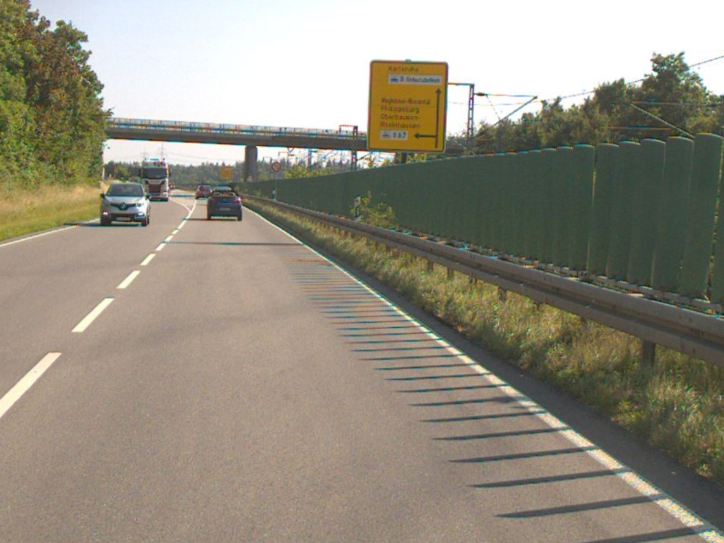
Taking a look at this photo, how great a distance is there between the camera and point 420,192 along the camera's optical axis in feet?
80.7

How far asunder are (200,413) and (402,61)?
103 ft

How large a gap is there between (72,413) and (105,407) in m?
0.36

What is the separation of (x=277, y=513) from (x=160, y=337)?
7566 millimetres

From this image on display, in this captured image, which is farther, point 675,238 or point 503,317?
point 503,317

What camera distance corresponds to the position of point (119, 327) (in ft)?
48.2

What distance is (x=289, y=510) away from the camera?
6613mm

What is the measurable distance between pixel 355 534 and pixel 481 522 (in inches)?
26.5

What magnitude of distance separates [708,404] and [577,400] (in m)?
0.93

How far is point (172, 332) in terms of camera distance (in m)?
14.2

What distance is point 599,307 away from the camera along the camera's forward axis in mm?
12062

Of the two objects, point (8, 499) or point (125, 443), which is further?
point (125, 443)

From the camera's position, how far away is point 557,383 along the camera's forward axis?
11202mm

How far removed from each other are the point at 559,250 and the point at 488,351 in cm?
184

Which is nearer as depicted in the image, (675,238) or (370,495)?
(370,495)

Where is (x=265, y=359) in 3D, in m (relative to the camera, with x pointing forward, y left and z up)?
(12.41, 0.86, -0.74)

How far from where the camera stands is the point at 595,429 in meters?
9.14

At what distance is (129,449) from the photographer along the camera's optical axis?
809 centimetres

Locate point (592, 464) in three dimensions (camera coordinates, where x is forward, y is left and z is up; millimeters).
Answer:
(8073, -1309, -1049)

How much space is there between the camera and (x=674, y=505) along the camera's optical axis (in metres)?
6.98

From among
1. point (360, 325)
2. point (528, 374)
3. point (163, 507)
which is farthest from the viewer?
point (360, 325)

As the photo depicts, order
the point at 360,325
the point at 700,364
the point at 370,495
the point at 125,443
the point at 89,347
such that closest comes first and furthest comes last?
1. the point at 370,495
2. the point at 125,443
3. the point at 700,364
4. the point at 89,347
5. the point at 360,325

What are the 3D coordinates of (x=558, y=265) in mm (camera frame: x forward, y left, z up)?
(14887, -2090, 60)
